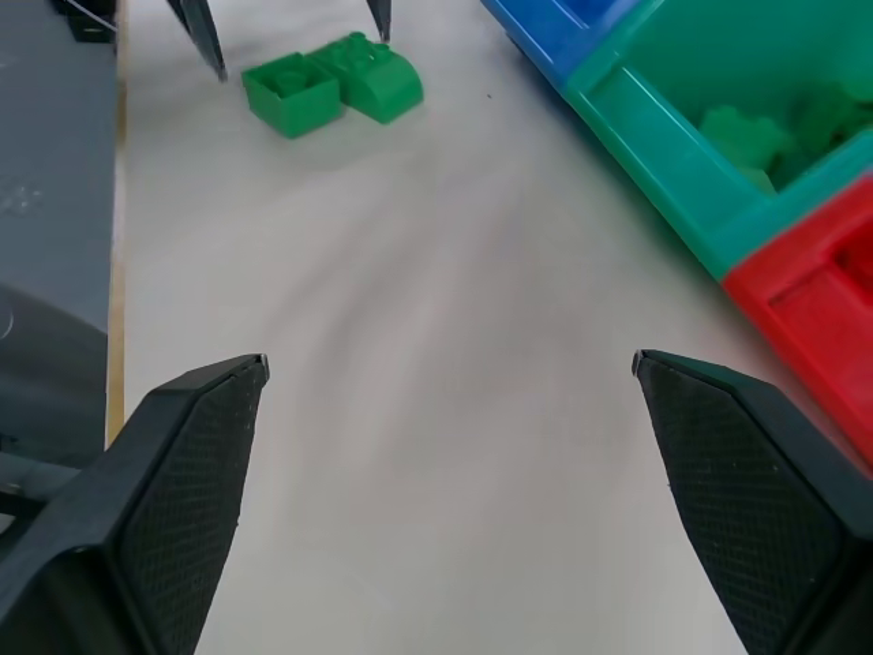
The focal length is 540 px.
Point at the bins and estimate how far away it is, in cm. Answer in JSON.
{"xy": [709, 164], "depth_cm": 18.9}
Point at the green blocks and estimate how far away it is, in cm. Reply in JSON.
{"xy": [328, 83], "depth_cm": 24.3}
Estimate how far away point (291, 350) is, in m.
0.18
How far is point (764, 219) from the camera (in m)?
0.17
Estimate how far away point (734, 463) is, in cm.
7.2
